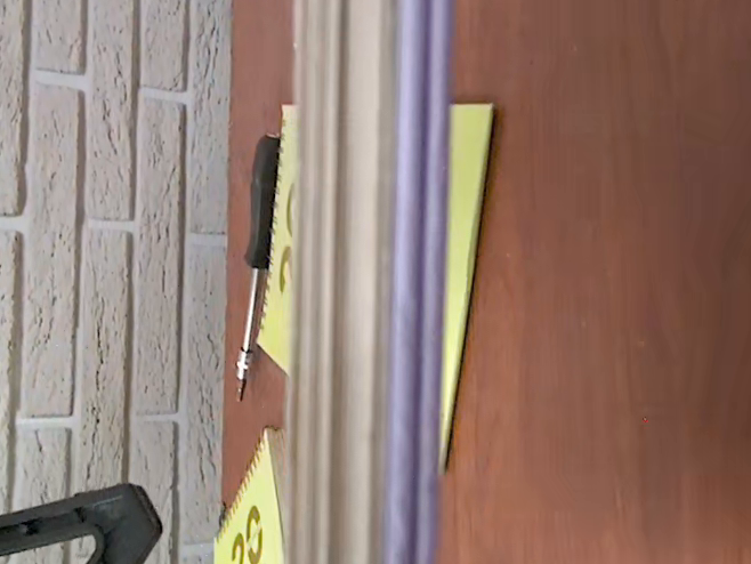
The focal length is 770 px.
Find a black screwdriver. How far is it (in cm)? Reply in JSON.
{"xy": [267, 145], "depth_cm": 51.4}
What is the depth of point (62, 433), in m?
0.652
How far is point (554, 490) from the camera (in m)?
0.273
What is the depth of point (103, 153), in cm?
67.8
